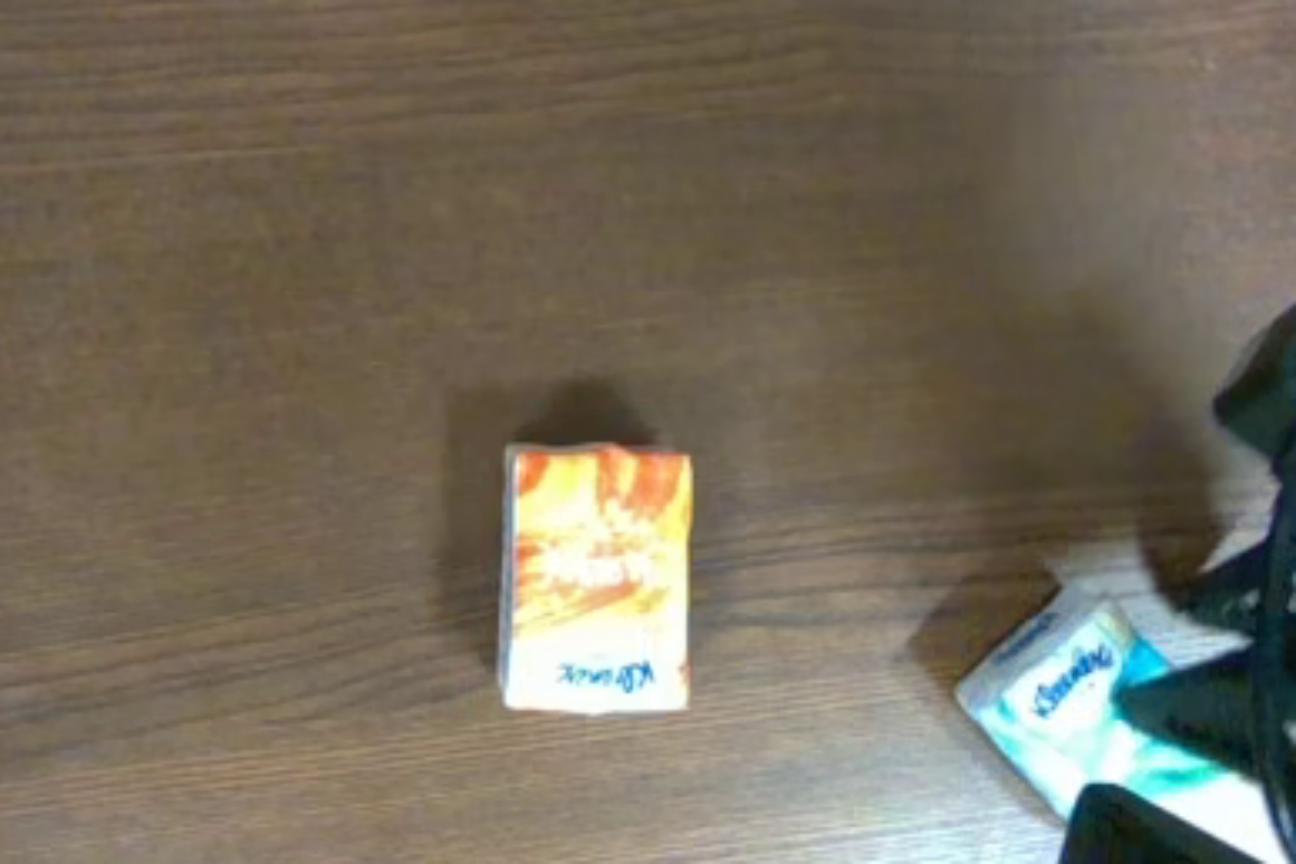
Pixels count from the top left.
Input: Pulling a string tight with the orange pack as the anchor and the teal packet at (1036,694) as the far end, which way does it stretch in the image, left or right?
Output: right
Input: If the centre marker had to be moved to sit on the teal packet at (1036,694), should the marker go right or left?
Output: right
